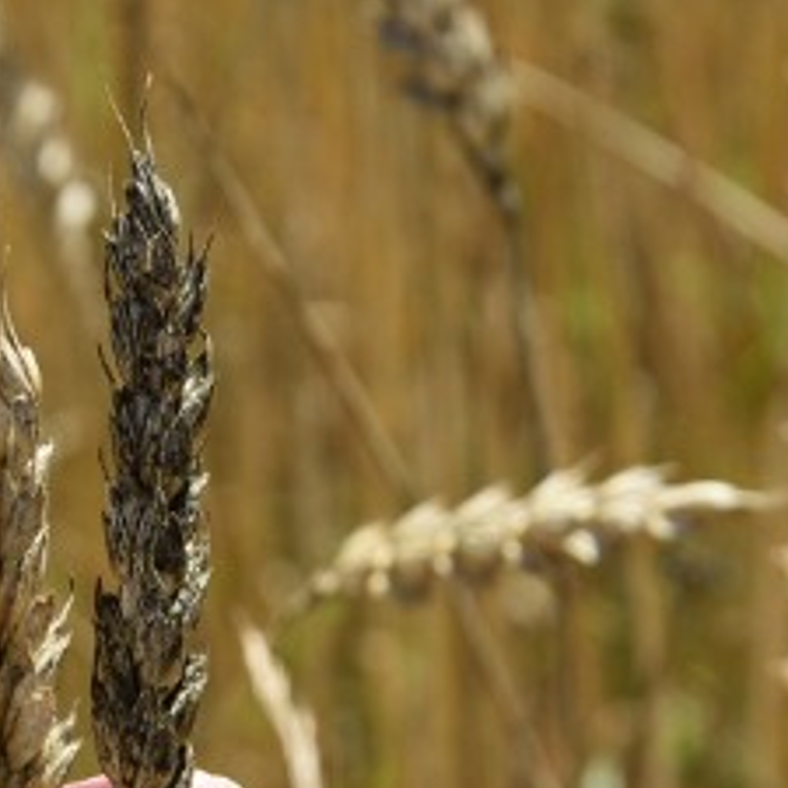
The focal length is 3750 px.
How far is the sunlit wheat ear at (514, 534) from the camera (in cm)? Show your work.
Edges: (309, 579), (775, 497)
Physical size: about 6.3 cm
Size in the image = sqrt((775 - 309)^2 + (579 - 497)^2) = 473 px
Depth = focal length * physical size / size in the image = 3750 * 6.3 / 473 = 49.9 cm
